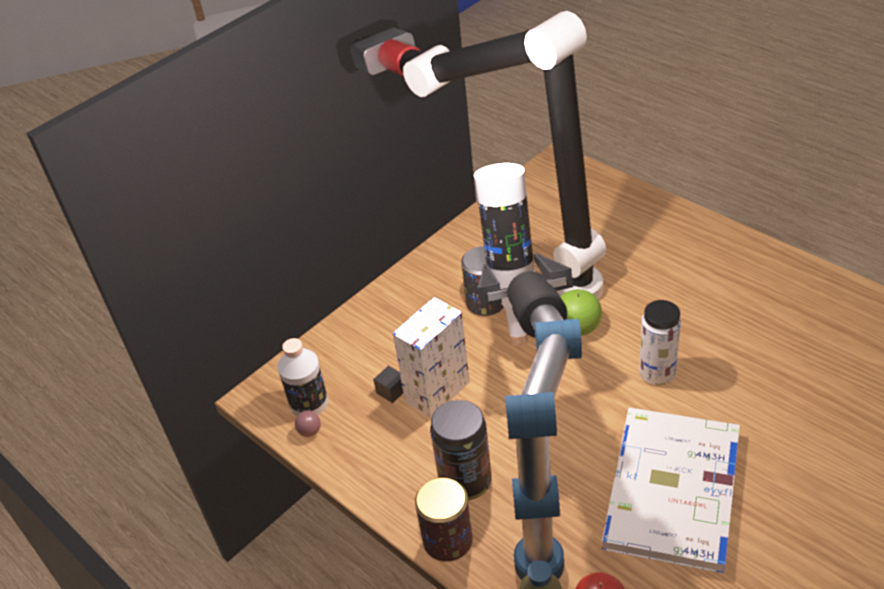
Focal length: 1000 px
How far into the scene is the bottle seen at column 302, row 378, counting from the camera, in feet?
about 5.3 feet

So which is further, the cube seen at column 389, row 384 or the jar seen at column 461, row 446?
the cube

Which is the more faraway one, the surface at column 432, row 510 or the surface at column 801, row 108?
the surface at column 801, row 108

In three-dimensional space, how far apart are the surface at column 811, row 405 and the cube seen at column 389, row 384, in feet?
about 2.2 feet

Check whether the surface at column 82, row 11 lies at a greater depth than the surface at column 811, row 405. (Y/N)
Y

Quick sanity check: the surface at column 40, row 363 more than 13 feet out from the camera? (Y/N)
N

